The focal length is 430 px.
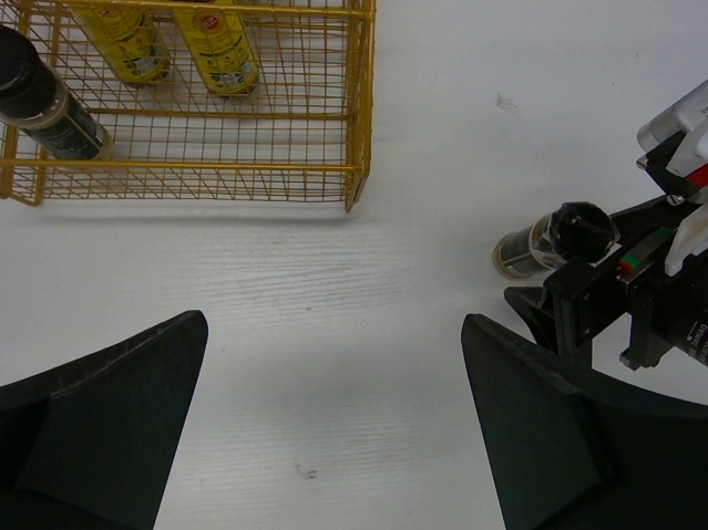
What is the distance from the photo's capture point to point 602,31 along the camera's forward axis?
1.322 feet

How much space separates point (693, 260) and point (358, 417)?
0.800 ft

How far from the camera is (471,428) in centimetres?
34.9

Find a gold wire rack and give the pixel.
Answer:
[360, 111]

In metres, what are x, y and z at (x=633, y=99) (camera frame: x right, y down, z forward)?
(0.256, -0.152, 0.397)

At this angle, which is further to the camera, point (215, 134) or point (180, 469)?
point (215, 134)

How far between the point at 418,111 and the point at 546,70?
12.7 centimetres

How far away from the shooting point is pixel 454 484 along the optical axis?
0.342m

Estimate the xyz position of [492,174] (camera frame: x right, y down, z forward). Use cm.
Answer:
(12.0, -7.9, 37.7)

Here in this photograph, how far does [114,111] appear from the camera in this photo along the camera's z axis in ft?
1.166

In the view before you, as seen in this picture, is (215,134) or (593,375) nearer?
(593,375)

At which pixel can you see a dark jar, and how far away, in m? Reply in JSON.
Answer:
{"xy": [44, 94], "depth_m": 0.229}

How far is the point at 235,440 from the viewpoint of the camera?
334 millimetres

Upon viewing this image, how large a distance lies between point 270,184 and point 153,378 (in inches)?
10.59

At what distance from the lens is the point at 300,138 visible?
0.366m

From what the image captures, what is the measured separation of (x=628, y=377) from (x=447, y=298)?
0.170 meters

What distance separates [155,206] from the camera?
0.353m

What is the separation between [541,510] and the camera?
89 millimetres

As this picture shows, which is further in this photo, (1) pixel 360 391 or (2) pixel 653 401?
(1) pixel 360 391
